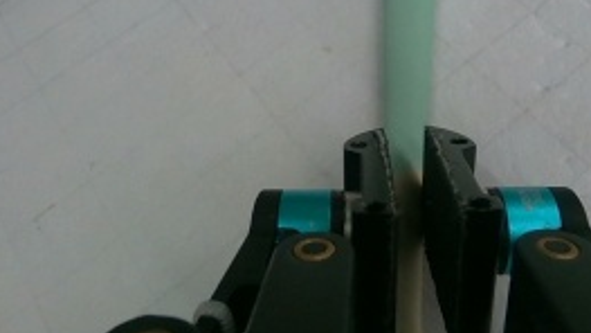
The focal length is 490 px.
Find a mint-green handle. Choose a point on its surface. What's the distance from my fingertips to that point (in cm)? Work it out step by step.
Where the fingertips would meet: at (393, 181), depth ≈ 11.2 cm
Mint-green handle: at (412, 64), depth ≈ 12.8 cm
Forward = object depth − fingertip depth = 12.8 − 11.2 = 1.6 cm
Right of the fingertips ≈ 0.6 cm
Down from the fingertips ≈ -3.0 cm
Straight-line distance = √(forward² + right² + down²) = √(1.6² + 0.6² + (-3.0)²) = 3.5 cm
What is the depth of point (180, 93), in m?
0.136
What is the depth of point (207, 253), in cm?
11.5
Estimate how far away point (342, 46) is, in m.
0.135
